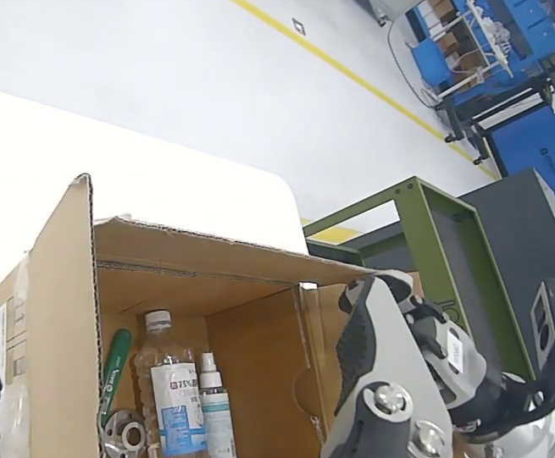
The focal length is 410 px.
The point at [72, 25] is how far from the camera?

around 54.4 in

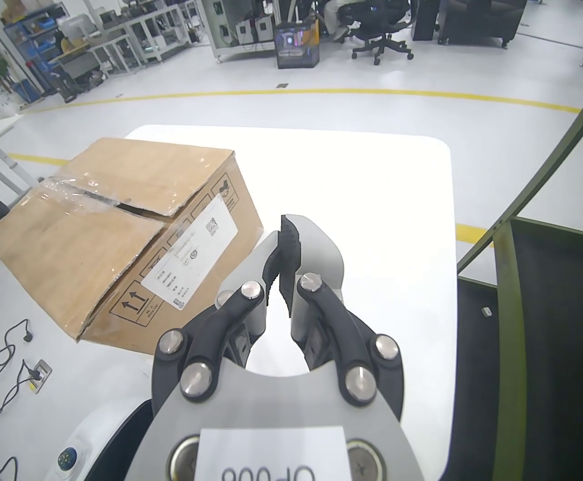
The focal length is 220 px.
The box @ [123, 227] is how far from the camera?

around 8.8 in

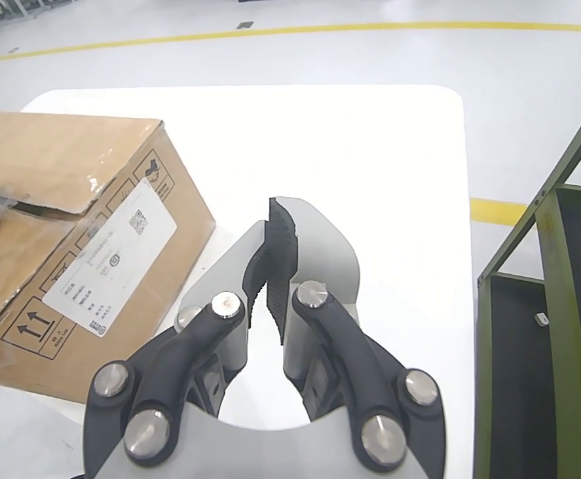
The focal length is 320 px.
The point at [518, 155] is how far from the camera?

around 47.5 in

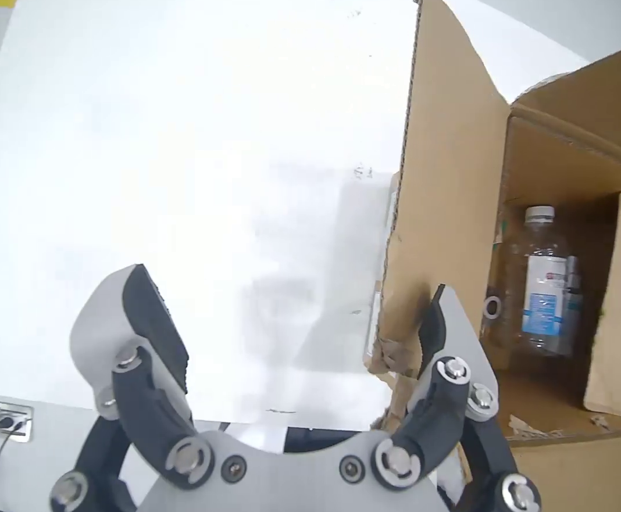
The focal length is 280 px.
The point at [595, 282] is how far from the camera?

around 12.2 in

